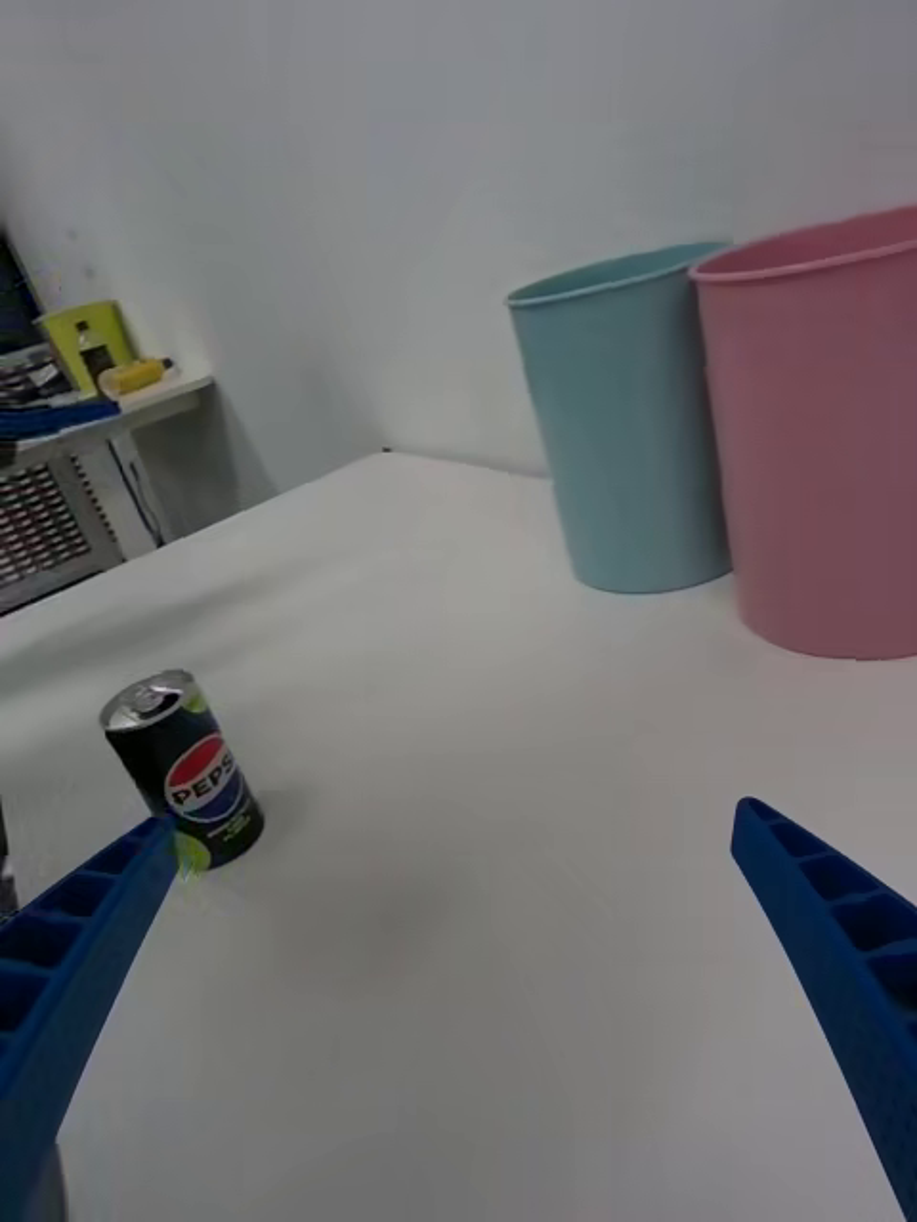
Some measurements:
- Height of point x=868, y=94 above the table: 28.4 centimetres
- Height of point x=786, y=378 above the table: 16.8 centimetres
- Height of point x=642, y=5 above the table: 37.9 centimetres
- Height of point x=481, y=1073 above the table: 0.0 centimetres
